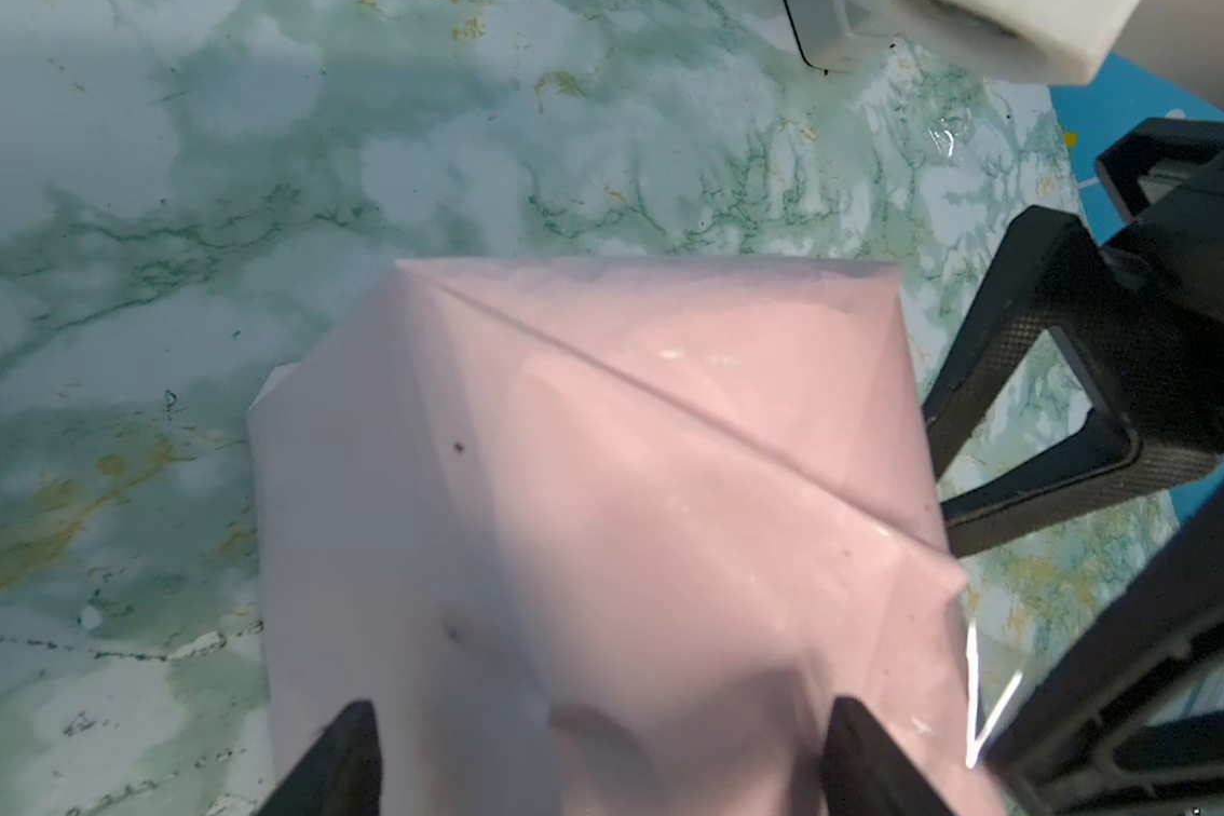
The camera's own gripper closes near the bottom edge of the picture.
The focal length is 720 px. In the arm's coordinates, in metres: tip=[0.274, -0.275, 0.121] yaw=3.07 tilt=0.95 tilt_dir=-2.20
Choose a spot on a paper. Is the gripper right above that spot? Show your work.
Paper: pixel (598, 508)
Spot straight below the gripper: (590, 740)
Gap right in the picture ≈ -0.014 m
Gap up in the picture ≈ 0.025 m
Picture right, in the arm's axes = (cos(yaw), sin(yaw)) = (cos(3.07), sin(3.07)) = (-0.997, 0.072)
Picture up, in the arm's axes = (-sin(yaw), cos(yaw)) = (-0.072, -0.997)
Move = gap right * picture right + gap up * picture up = -0.014 * (-0.997, 0.072) + 0.025 * (-0.072, -0.997) = (0.012, -0.026) m
Target = tip + move = (0.274, -0.275) + (0.012, -0.026) = (0.286, -0.301) m
Length of the move = sqrt(0.012^2 + (-0.026)^2) = 0.029 m
Lined up (within 0.02 m)? 0.029 >= 0.02, so no
